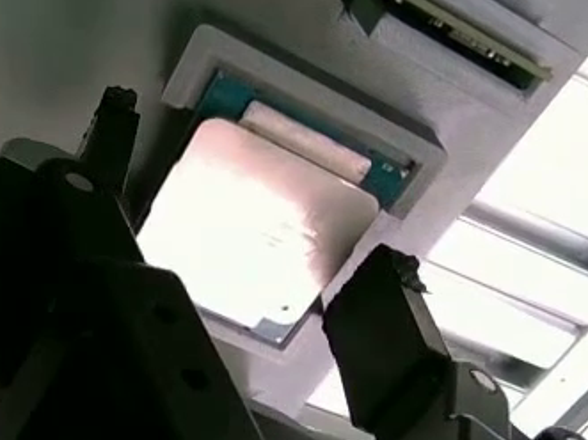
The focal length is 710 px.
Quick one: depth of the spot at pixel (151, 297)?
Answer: 8.6 centimeters.
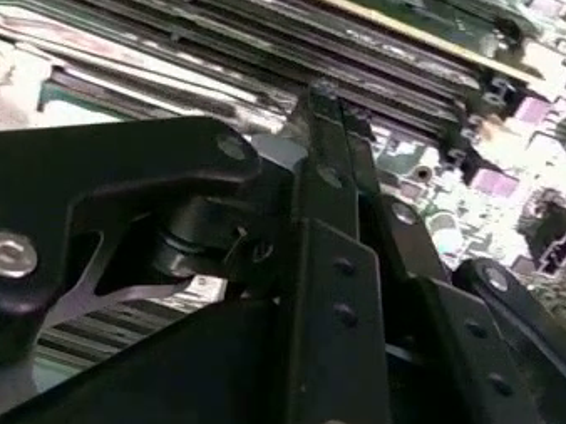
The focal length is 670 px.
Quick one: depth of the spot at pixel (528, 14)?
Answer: 15.1 centimeters.
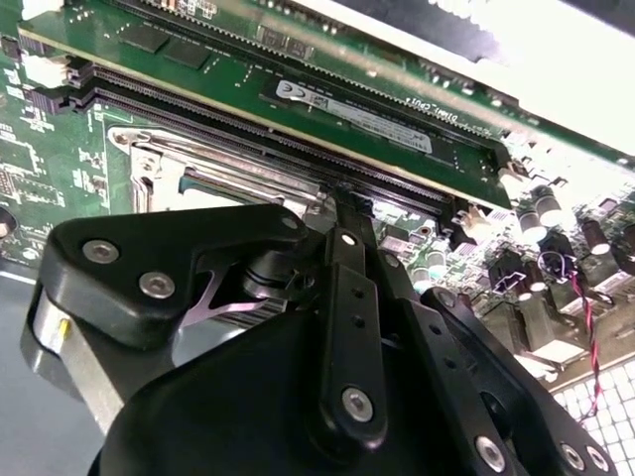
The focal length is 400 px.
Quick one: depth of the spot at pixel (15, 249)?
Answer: 21.4 centimeters.
